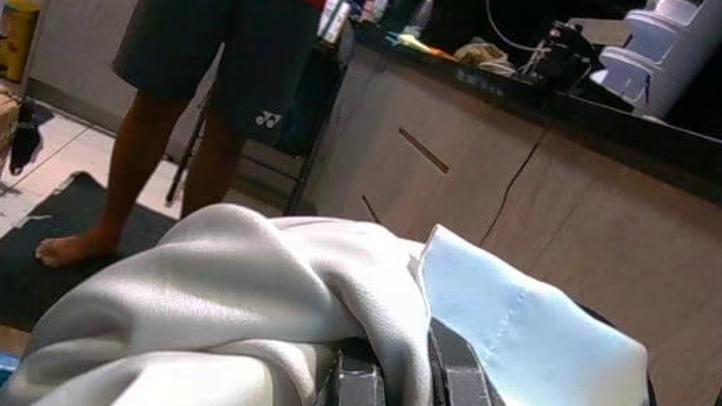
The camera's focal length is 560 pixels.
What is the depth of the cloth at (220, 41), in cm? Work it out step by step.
Physical span ≈ 35.0 cm
Edges: (136, 4), (300, 77)
Span in the image = √((300 - 136)² + (77 - 4)²) = 180 px
Depth = focal length × physical span / span in the image = 560 × 35.0 / 180 = 108.9 cm
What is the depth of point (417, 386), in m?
0.085
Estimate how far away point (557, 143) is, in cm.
99.2
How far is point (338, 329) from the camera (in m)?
0.101
